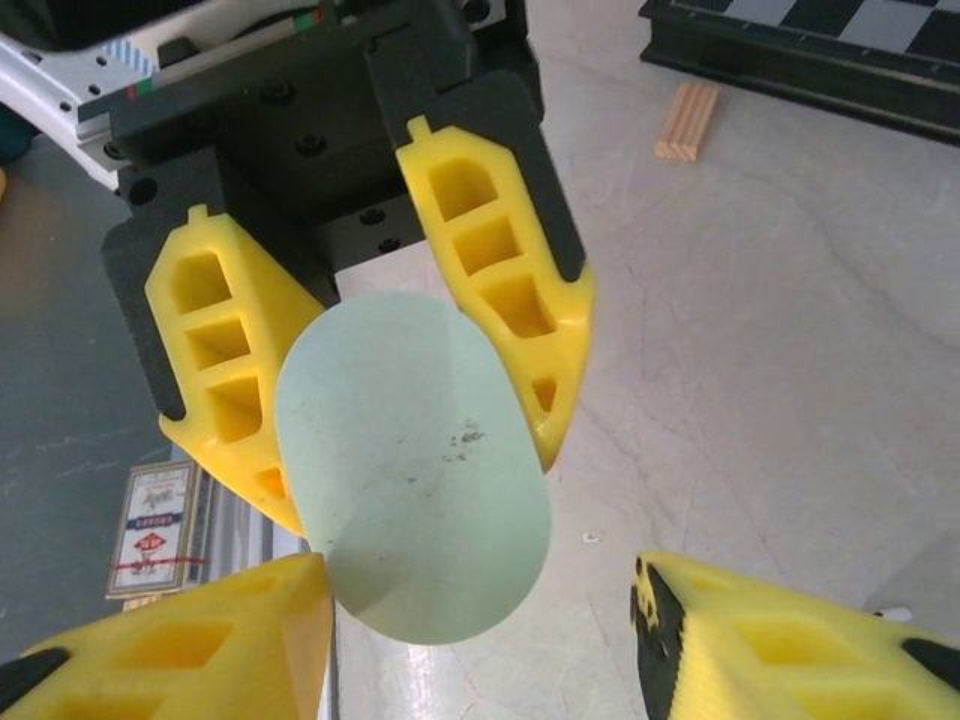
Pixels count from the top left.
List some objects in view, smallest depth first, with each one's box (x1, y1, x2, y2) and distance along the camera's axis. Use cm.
1. chessboard: [640, 0, 960, 144]; 36.3 cm
2. small wooden block: [656, 82, 718, 162]; 42.6 cm

